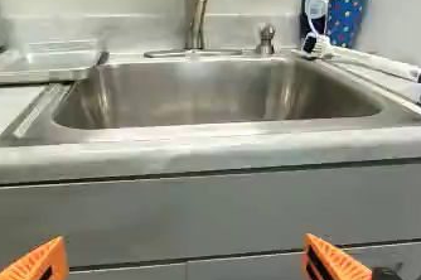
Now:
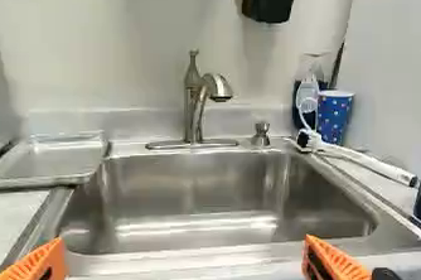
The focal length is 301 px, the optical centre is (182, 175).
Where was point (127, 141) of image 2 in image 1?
[124, 51]
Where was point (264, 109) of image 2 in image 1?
[269, 16]
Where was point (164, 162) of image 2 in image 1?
[163, 69]
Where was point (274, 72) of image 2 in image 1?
out of view
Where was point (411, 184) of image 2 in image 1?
[420, 80]
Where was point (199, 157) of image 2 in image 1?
[200, 65]
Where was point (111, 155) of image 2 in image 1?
[108, 62]
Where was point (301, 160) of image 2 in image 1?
[307, 67]
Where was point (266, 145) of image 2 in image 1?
[271, 54]
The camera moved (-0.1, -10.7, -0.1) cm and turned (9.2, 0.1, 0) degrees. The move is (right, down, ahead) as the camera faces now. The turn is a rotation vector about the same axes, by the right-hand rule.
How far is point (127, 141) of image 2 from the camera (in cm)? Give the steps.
Match in image 1: (124, 51)
Lens distortion: small
Corrected for the turn = (124, 51) rotated by (-9.2, -0.1, 0) degrees = (126, 104)
Parallax in y = 104 - 141 = -37 px
Pixels from centre = 104 - 175 = -71 px
Depth = (focal length * move down - pixels from centre * move ahead) / parallax = (301 * (-10.7) - (-71) * (-0.1)) / (-37) = (-3220.7 - 7.1) / (-37) = -3227.8 / (-37) = 87.2 cm
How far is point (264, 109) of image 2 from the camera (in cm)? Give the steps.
Match in image 1: (269, 16)
Lens distortion: small
Corrected for the turn = (269, 16) rotated by (-9.2, -0.1, 0) degrees = (263, 73)
Parallax in y = 73 - 109 = -36 px
Pixels from centre = 73 - 175 = -102 px
Depth = (focal length * move down - pixels from centre * move ahead) / parallax = (301 * (-10.7) - (-102) * (-0.1)) / (-36) = (-3220.7 - 10.2) / (-36) = -3230.9 / (-36) = 89.7 cm
